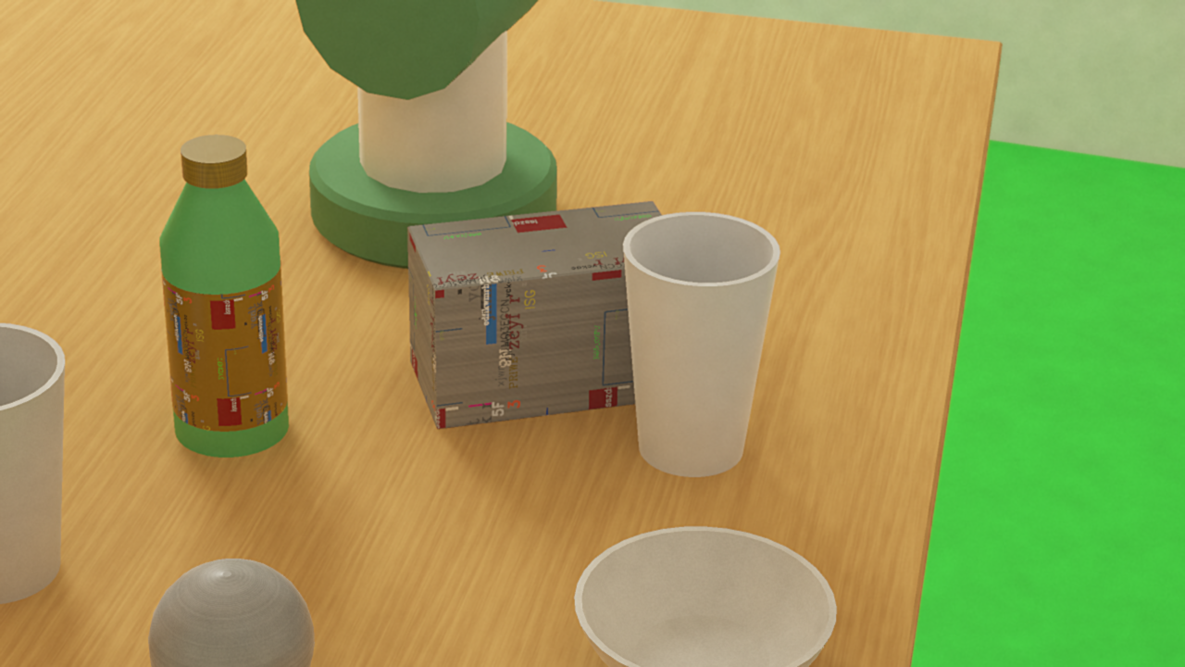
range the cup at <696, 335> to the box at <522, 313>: 10 cm
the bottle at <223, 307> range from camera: 107 cm
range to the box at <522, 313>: 112 cm
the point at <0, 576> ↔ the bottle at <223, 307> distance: 16 cm
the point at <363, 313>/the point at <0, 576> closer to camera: the point at <0, 576>
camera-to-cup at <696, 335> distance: 106 cm
